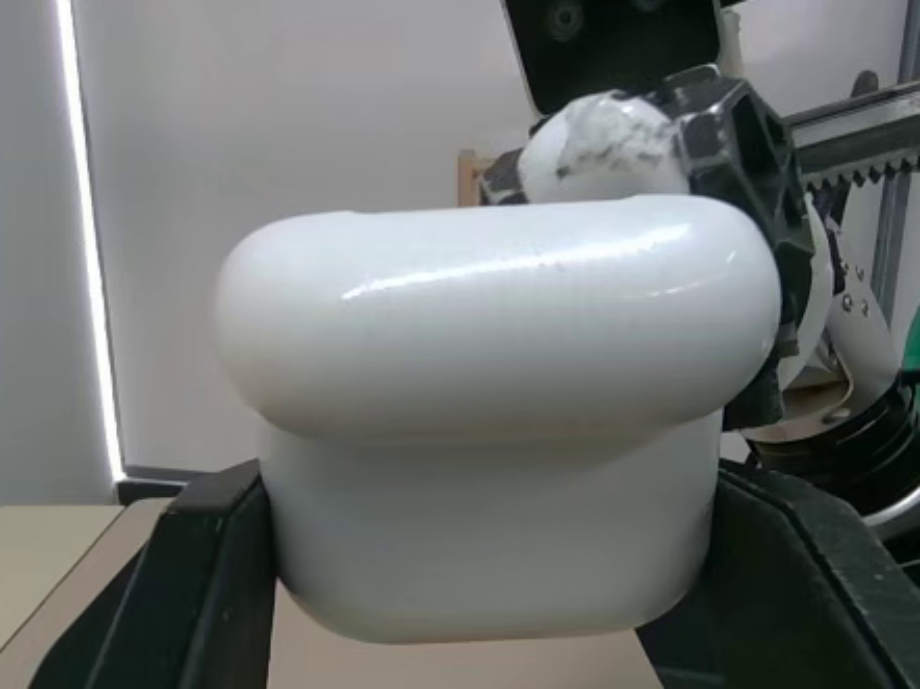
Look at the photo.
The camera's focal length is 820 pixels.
Query: the white case at x=496, y=359, width
A rough figure will do. Use a full sentence.
Result: Measured across, the white case at x=496, y=359 comes to 0.05 m.
